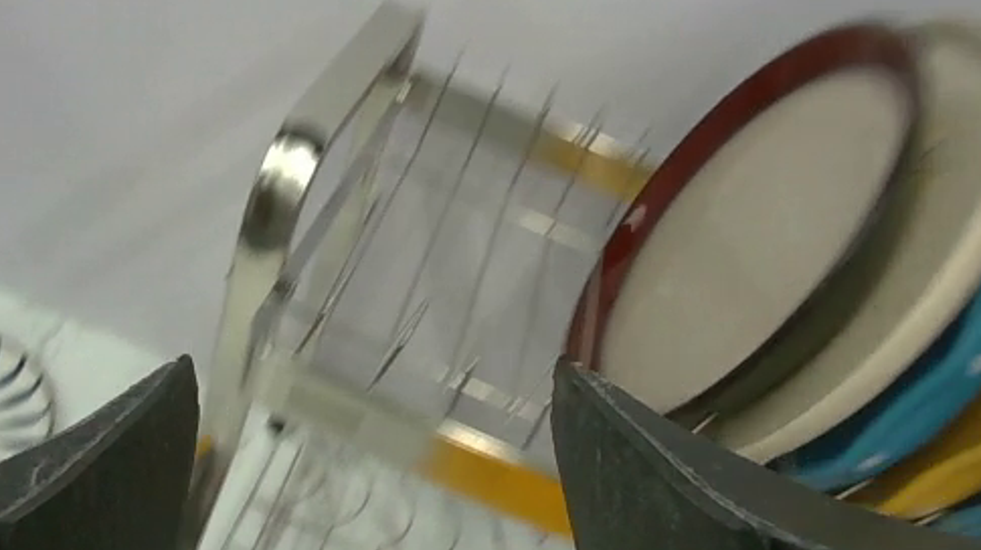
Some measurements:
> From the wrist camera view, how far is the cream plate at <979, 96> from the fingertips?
It's 24.3 cm.
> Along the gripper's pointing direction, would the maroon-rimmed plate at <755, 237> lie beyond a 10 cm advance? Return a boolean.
true
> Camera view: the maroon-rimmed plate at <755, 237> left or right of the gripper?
Right, judging by the image.
